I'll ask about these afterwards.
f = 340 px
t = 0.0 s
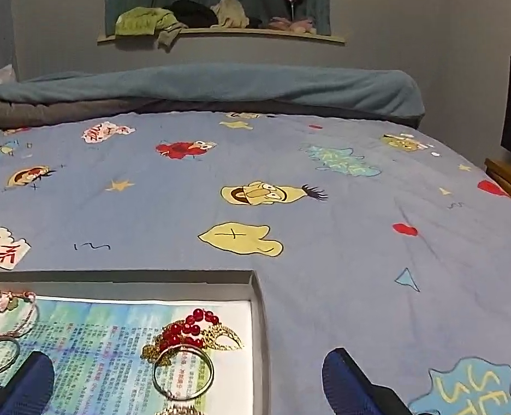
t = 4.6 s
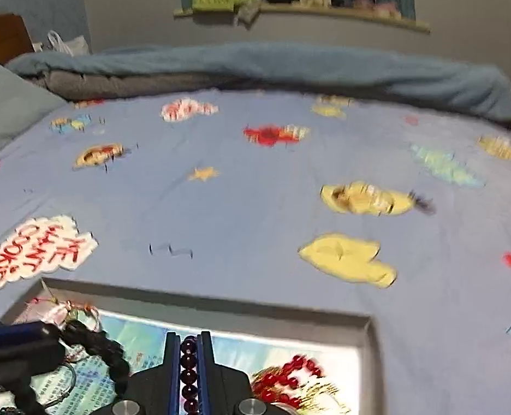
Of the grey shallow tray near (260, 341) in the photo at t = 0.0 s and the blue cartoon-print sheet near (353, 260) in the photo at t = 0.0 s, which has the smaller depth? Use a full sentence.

Of the grey shallow tray near (260, 341) in the photo at t = 0.0 s and the blue cartoon-print sheet near (353, 260) in the photo at t = 0.0 s, the shallower in depth is the grey shallow tray.

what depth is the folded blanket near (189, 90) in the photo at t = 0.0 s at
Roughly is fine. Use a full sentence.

The range from the camera to the folded blanket near (189, 90) in the photo at t = 0.0 s is 42 inches.

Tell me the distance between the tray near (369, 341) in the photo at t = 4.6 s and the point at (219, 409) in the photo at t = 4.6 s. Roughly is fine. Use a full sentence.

The tray near (369, 341) in the photo at t = 4.6 s and the point at (219, 409) in the photo at t = 4.6 s sit about 6 inches from each other.

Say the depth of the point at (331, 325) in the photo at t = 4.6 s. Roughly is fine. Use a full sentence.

Along the camera's viewing axis, the point at (331, 325) in the photo at t = 4.6 s is 9 inches out.

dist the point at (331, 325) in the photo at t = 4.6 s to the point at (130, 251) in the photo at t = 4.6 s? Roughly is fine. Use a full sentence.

Taking depth into account, the point at (331, 325) in the photo at t = 4.6 s and the point at (130, 251) in the photo at t = 4.6 s are 9 inches apart.

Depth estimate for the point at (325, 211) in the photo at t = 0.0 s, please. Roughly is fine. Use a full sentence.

Looking through the camera, the point at (325, 211) in the photo at t = 0.0 s is about 19 inches away.

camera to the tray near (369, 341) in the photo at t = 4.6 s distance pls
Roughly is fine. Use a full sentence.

The depth of the tray near (369, 341) in the photo at t = 4.6 s is 8 inches.

